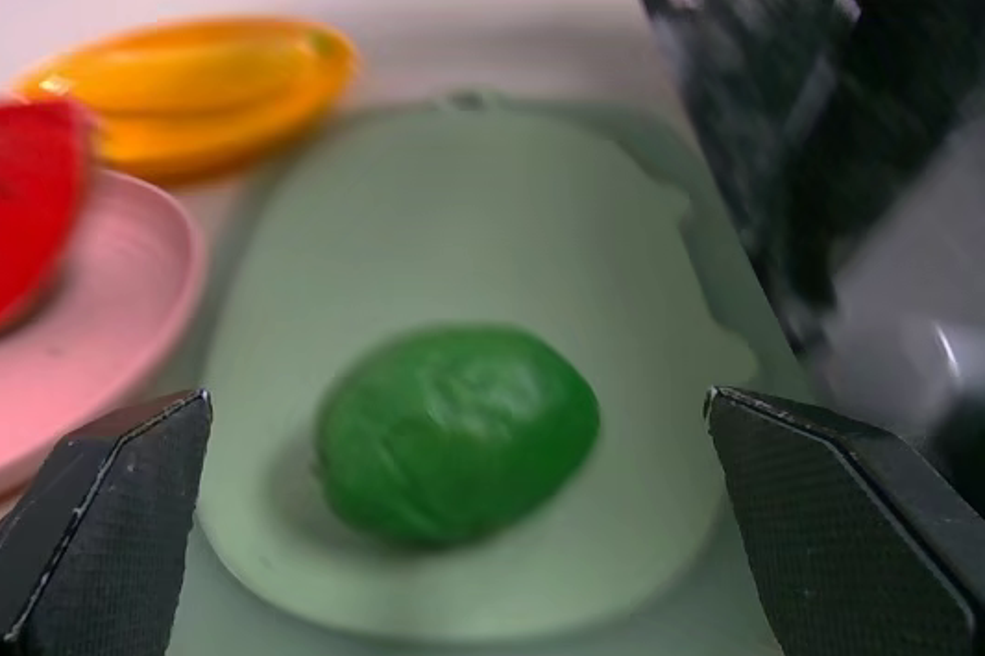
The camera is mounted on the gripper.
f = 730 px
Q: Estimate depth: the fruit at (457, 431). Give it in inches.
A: Depth: 6.4 in.
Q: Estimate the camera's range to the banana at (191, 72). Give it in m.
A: Roughly 0.418 m.
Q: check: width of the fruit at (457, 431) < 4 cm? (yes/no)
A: no
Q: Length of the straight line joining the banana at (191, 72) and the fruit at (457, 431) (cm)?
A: Just about 33.9 cm.
